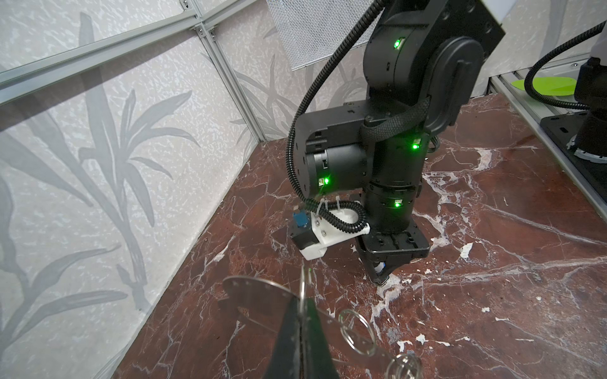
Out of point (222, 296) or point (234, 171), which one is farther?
point (234, 171)

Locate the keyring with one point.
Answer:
(253,288)

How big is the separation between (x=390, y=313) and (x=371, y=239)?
121mm

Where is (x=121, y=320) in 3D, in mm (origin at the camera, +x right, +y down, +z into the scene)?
(-357, 244, 419)

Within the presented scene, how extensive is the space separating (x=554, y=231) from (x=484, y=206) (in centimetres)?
7.6

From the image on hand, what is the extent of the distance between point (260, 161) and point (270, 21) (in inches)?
14.67

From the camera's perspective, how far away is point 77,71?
1.192ft

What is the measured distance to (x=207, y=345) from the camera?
0.343 metres

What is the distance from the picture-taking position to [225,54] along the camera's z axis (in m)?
0.682

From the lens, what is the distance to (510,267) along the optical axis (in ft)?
0.886

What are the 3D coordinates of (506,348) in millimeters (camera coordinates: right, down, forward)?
(216, 157, 224)

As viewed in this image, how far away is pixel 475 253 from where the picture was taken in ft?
0.967

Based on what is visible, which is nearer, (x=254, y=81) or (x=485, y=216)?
(x=485, y=216)

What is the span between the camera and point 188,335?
368 millimetres

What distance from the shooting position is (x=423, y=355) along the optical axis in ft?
0.799

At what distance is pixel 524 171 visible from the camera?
350 mm

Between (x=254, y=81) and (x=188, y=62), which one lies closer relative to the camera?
(x=188, y=62)

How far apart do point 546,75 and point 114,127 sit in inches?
36.76
